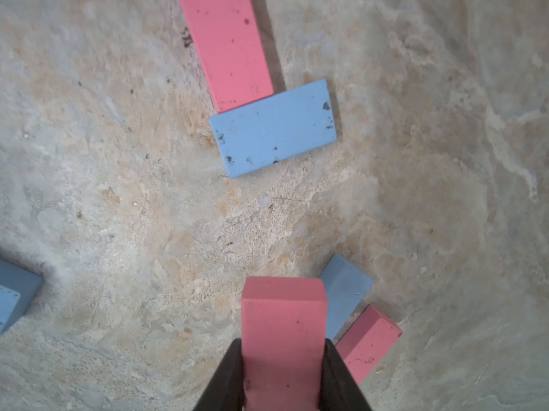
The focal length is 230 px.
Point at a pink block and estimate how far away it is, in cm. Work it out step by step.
Pixel: (369, 337)
Edges: (348, 329), (381, 357)
Span in the image = √((381 - 348)² + (357 - 329)²) = 43 px
Actual span ≈ 3.3 cm
Depth = focal length × actual span / span in the image = 230 × 3.3 / 43 = 17.7 cm
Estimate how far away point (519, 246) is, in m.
0.198
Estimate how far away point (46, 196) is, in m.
0.120
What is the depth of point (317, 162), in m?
0.143
